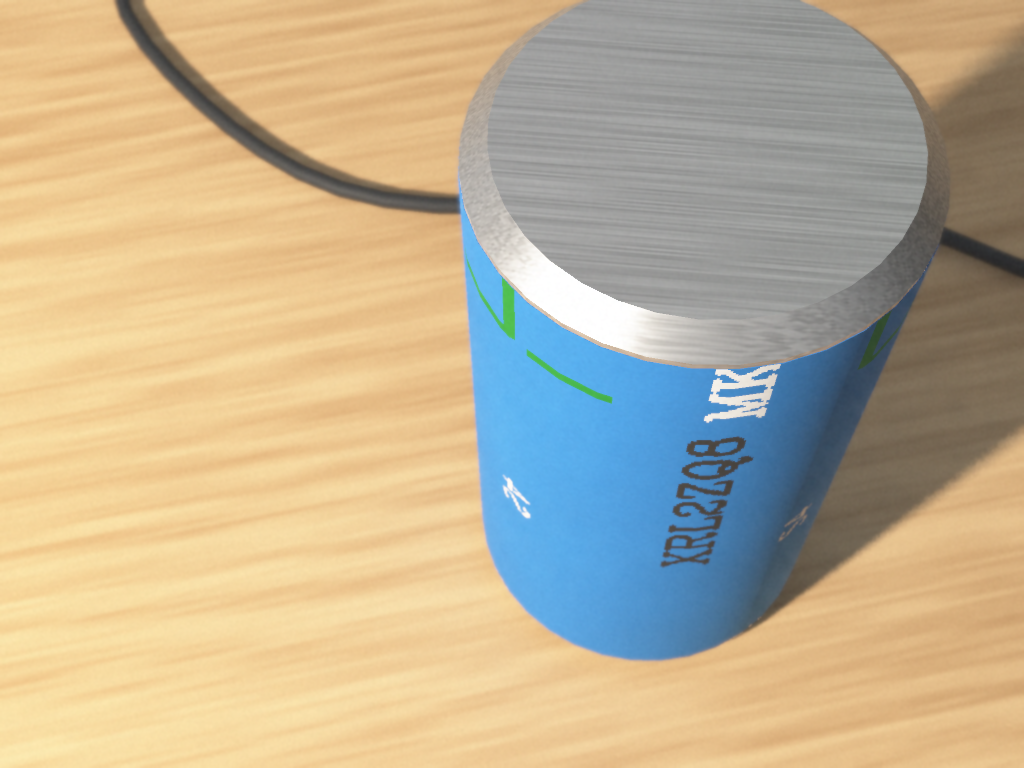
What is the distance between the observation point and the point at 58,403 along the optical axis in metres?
0.298

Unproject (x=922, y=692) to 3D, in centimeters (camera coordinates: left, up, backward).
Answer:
(-8.1, -6.1, -26.3)

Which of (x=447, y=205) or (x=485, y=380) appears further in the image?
(x=447, y=205)

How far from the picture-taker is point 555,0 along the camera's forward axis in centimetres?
35.8

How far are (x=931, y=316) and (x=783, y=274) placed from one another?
155 millimetres

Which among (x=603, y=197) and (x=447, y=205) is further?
(x=447, y=205)

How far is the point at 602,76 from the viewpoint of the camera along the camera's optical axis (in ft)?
0.598

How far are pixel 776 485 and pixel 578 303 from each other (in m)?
0.052

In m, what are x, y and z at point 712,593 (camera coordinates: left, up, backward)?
(-0.035, -0.037, -0.233)

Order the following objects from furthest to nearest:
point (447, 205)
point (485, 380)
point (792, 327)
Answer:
point (447, 205) > point (485, 380) > point (792, 327)

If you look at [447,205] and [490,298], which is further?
[447,205]

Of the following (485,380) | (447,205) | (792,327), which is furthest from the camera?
(447,205)

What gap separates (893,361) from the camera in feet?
0.987

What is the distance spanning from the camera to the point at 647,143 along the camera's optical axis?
17.6 cm

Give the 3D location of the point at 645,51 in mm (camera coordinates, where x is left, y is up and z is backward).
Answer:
(-18, 46, -184)

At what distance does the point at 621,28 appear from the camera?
187 mm

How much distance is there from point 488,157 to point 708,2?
0.041 meters

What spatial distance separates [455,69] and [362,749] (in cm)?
17.6

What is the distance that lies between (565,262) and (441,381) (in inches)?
5.33

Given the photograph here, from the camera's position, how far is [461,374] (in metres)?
0.300

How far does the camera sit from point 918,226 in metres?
0.170

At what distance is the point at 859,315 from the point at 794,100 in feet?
0.109

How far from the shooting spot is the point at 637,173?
174mm
